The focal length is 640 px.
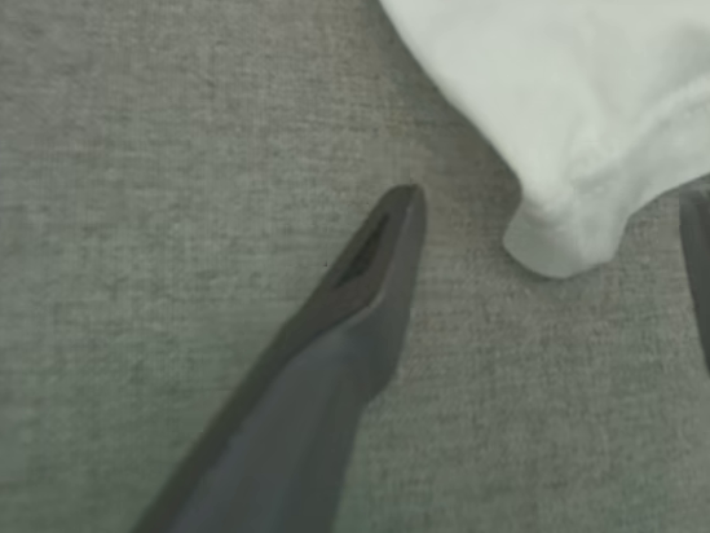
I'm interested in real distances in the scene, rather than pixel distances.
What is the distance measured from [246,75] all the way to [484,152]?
0.04 m

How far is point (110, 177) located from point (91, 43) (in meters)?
0.02

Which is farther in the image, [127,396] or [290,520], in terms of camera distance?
[127,396]

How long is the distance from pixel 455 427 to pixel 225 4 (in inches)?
3.04

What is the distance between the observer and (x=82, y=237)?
9.9 centimetres

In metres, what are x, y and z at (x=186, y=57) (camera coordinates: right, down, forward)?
(-0.025, -0.032, 0.104)

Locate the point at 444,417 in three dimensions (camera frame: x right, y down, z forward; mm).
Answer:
(14, 24, 104)

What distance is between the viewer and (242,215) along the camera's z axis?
0.10 meters

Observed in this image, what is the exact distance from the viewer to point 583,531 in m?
0.10

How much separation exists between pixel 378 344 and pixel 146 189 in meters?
0.04

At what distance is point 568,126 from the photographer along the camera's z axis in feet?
0.31

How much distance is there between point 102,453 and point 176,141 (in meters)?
0.04

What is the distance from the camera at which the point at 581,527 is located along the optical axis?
0.10m

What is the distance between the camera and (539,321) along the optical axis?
10.7 centimetres

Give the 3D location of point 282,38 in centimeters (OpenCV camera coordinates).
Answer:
(-1.2, -3.8, 10.7)

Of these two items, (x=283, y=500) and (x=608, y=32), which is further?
(x=608, y=32)

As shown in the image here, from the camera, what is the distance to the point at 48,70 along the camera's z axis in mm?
101

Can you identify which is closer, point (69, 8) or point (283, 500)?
point (283, 500)

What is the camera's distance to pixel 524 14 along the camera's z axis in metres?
0.10

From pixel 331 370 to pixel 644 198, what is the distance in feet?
0.20

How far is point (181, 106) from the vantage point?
4.06 inches
